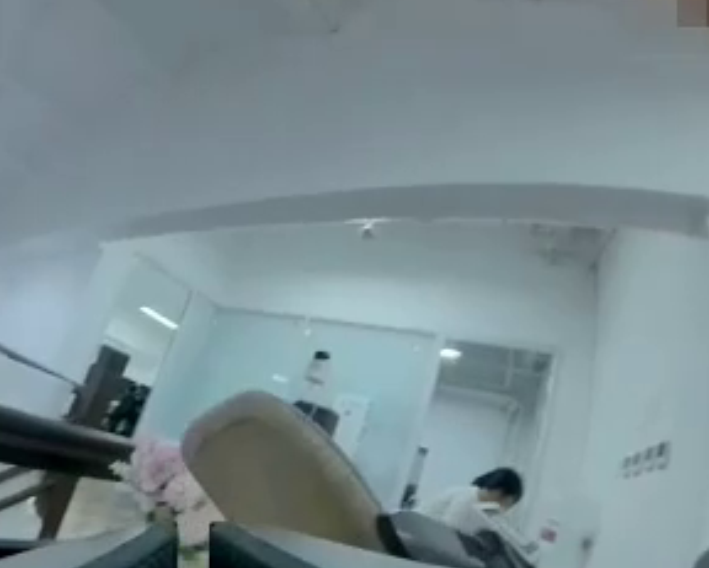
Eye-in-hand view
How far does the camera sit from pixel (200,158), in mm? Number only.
2167
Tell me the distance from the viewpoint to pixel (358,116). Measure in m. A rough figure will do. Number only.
1.86
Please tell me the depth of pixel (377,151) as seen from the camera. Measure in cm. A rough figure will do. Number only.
171
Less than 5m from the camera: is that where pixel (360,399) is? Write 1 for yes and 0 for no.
1
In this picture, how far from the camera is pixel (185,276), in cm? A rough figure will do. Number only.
367
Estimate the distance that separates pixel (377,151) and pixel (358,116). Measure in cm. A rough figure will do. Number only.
28
